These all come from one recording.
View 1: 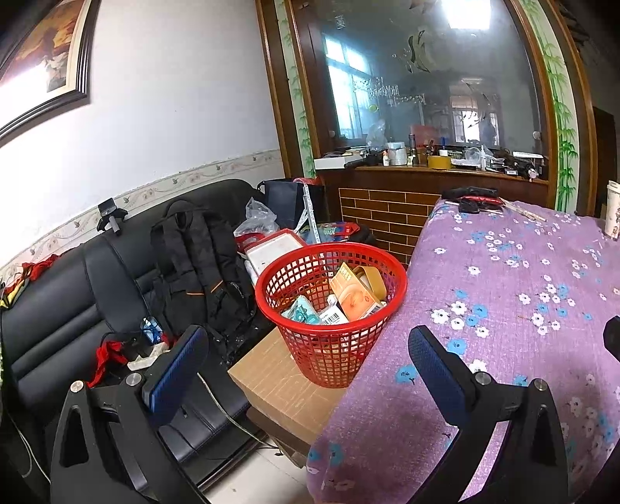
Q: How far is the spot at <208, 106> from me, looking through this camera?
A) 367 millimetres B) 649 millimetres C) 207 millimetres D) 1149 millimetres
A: D
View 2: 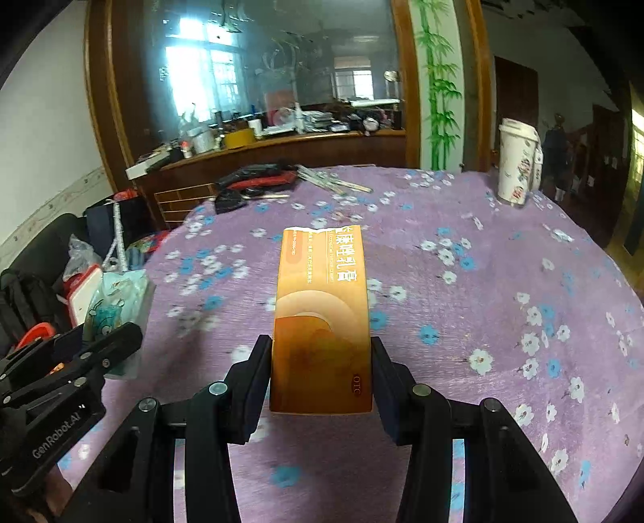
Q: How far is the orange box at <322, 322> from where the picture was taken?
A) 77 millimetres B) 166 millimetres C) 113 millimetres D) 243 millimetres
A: C
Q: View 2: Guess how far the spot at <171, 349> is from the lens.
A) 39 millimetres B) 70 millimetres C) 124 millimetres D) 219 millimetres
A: D
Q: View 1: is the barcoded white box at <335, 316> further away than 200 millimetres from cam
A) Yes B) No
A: A
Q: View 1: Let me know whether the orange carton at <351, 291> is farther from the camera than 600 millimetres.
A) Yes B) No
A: B
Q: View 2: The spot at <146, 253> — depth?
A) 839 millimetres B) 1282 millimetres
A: A
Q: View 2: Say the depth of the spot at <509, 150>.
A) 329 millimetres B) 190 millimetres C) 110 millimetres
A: A
